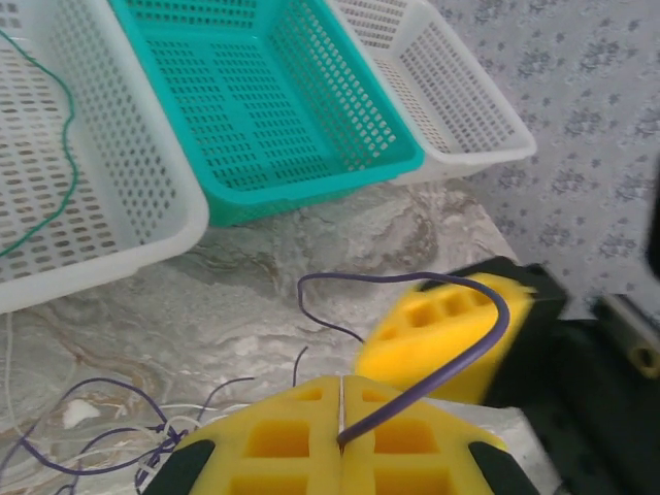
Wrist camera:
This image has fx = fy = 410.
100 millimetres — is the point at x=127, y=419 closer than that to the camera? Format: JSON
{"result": false}
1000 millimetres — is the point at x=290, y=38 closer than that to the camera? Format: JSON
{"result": true}
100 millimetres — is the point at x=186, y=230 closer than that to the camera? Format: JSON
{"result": false}
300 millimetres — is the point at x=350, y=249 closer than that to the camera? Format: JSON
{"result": false}
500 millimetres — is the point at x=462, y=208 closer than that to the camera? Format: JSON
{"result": false}
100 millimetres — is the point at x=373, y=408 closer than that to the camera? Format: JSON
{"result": true}
